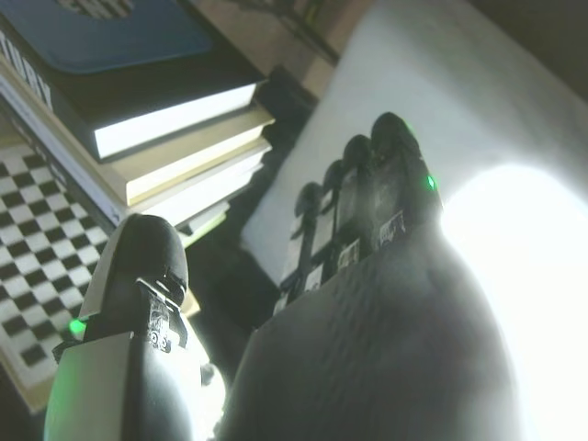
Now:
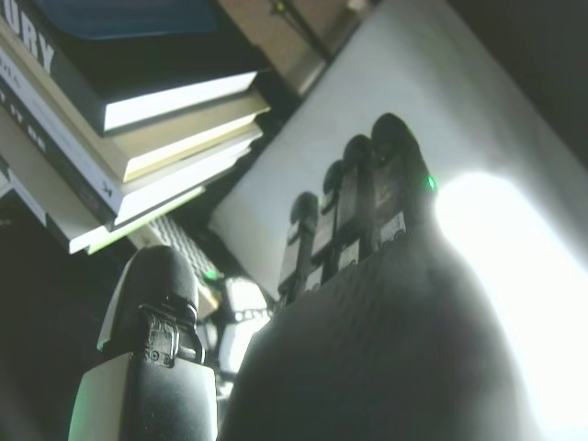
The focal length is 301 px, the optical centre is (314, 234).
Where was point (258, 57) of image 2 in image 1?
[254, 69]
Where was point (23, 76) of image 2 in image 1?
[38, 117]
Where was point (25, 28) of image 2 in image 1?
[28, 72]
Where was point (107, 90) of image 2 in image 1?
[98, 117]
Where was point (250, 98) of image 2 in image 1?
[253, 112]
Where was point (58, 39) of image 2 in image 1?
[52, 77]
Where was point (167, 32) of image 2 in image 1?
[160, 57]
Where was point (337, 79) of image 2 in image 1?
[344, 82]
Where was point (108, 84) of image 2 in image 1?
[99, 111]
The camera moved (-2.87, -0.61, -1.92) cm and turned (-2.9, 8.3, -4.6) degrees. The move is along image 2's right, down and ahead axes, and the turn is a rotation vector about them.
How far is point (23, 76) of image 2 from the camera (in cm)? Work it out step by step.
In image 1: (38, 117)
Lens distortion: too large to triangulate
Estimated depth ≈ 21.9 cm
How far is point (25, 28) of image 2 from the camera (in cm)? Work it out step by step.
In image 1: (28, 72)
Lens distortion: too large to triangulate
Estimated depth ≈ 18.3 cm
